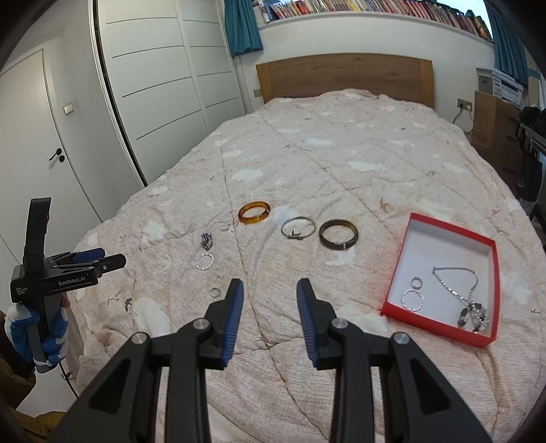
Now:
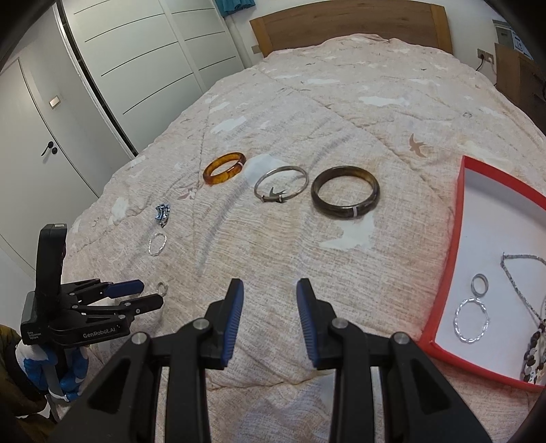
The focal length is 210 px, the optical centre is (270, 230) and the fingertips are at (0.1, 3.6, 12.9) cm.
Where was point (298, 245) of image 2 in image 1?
[314, 263]
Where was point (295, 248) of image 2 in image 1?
[312, 264]
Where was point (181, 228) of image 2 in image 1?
[228, 252]
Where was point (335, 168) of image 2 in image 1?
[332, 220]
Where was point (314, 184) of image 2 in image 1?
[320, 229]
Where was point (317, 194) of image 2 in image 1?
[322, 235]
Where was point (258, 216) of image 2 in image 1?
[287, 247]
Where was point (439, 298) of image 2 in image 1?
[390, 289]
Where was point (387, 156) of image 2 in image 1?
[364, 213]
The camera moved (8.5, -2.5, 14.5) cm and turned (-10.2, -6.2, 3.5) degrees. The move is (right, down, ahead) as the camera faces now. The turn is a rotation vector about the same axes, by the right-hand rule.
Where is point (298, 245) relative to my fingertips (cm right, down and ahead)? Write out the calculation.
Same point in image 1: (314, 263)
Lens distortion: small
With the camera's turn undone = (314, 263) rotated by (10.2, 6.2, -3.5) degrees = (339, 222)
Parallax in x = 339 − 298 = 41 px
Pixels from centre = 339 − 270 = 69 px
Depth = (focal length × move right − pixels from centre × move ahead) ÷ parallax = (210 × 8.5 − 69 × 14.5) ÷ 41 = (1785 − 1000.5) ÷ 41 = 784.5 ÷ 41 = 19.1 cm
Right of the camera = (x − centre x) × depth ÷ focal length = (298 − 270) × 19.1 ÷ 210 = 2.5 cm
Down from the camera = (y − centre y) × depth ÷ focal length = (245 − 230) × 19.1 ÷ 210 = 1.4 cm
From the fingertips = (right, down, depth) − fingertips = (2.5, 1.4, 19.1) − (0.1, 3.6, 12.9) = (2.4, -2.2, 6.2) cm
If I closed now, would that point be between the fingertips? no
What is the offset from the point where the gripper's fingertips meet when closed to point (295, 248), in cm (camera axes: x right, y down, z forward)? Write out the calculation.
Same point in image 1: (312, 264)
Lens distortion: small
With the camera's turn undone = (312, 264) rotated by (10.2, 6.2, -3.5) degrees = (337, 223)
Parallax in x = 337 − 295 = 42 px
Pixels from centre = 337 − 270 = 67 px
Depth = (focal length × move right − pixels from centre × move ahead) ÷ parallax = (210 × 8.5 − 67 × 14.5) ÷ 42 = (1785 − 971.5) ÷ 42 = 813.5 ÷ 42 = 19.4 cm
Right of the camera = (x − centre x) × depth ÷ focal length = (295 − 270) × 19.4 ÷ 210 = 2.3 cm
Down from the camera = (y − centre y) × depth ÷ focal length = (248 − 230) × 19.4 ÷ 210 = 1.7 cm
From the fingertips = (right, down, depth) − fingertips = (2.3, 1.7, 19.4) − (0.1, 3.6, 12.9) = (2.2, -1.9, 6.5) cm
If I closed now, would that point be between the fingertips? no
